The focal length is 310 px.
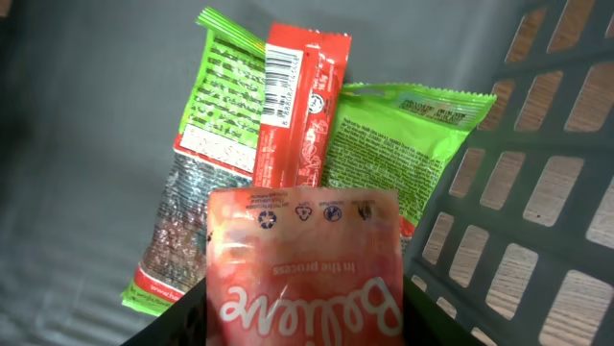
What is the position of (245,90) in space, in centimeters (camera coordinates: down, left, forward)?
(-3.9, 2.9, 14.7)

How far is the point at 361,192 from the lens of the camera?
0.256ft

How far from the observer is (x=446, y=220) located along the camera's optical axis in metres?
0.160

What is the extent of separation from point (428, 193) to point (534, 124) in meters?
0.057

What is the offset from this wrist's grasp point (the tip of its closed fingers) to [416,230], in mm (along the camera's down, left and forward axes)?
(-2, -62, 79)

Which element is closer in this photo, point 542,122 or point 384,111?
point 542,122

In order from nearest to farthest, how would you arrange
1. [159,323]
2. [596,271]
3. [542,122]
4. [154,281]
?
[159,323] → [596,271] → [542,122] → [154,281]

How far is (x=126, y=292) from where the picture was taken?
163 millimetres

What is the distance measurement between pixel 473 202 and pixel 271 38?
0.389 ft

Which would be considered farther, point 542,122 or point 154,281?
point 154,281

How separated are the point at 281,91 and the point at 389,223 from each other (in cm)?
7.7

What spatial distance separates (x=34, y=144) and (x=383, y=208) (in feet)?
0.593

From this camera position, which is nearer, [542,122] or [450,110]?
[542,122]

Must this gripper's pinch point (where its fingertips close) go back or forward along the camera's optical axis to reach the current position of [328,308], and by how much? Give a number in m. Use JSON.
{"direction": "back", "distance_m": 0.024}

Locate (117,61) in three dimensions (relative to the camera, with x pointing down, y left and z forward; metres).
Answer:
(-0.058, 0.098, 0.159)

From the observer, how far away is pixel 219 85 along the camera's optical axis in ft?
0.479

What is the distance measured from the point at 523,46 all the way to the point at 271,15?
5.06 inches

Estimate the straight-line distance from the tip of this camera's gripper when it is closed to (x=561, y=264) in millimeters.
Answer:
85

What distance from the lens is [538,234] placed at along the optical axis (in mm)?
112

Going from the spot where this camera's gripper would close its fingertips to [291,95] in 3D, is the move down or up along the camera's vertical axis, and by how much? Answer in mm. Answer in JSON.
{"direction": "up", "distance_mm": 67}

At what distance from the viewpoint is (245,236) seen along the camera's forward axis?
2.92 inches

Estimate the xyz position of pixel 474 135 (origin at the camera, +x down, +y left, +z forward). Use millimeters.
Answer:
(-21, -88, 163)

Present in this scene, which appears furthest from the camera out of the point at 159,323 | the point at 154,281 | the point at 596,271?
the point at 154,281

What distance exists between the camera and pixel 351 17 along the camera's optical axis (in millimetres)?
167

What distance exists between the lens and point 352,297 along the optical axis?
2.84 inches

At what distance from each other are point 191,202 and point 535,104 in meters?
0.163

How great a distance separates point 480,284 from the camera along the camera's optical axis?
127 mm
